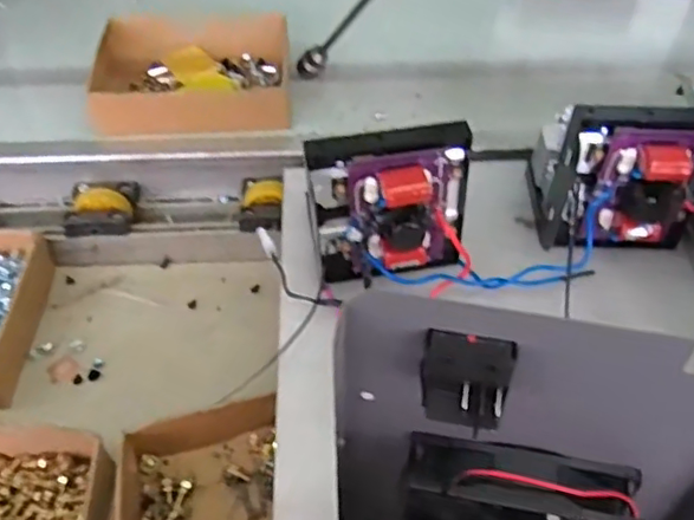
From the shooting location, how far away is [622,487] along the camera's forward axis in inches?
10.16

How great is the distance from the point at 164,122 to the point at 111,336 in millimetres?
188

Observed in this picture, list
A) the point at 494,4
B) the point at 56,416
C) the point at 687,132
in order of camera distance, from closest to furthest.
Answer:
the point at 687,132 < the point at 56,416 < the point at 494,4

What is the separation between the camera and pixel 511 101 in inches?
24.98

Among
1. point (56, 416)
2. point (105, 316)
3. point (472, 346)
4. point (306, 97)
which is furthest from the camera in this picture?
point (306, 97)

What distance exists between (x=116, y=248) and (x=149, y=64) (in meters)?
0.20

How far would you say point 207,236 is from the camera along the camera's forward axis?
0.59m

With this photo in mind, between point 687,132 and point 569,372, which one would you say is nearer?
point 569,372

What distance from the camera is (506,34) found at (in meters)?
0.84

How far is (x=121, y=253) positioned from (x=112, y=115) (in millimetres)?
118

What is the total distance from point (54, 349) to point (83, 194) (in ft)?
0.45

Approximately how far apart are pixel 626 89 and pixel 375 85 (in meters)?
0.24

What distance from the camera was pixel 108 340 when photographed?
21.65 inches

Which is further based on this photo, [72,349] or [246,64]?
[246,64]

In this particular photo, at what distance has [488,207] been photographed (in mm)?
539

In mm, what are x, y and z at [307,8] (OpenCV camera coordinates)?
(-56, -362, 963)

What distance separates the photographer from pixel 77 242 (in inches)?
22.92

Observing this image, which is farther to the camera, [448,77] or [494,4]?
[494,4]

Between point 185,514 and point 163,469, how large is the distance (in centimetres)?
4.0

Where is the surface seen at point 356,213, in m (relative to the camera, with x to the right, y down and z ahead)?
(0.006, -0.030, 0.430)

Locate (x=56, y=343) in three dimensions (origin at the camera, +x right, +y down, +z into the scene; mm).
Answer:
(-234, 67, 546)

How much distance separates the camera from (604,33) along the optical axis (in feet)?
2.73

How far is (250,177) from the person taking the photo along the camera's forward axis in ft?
1.95
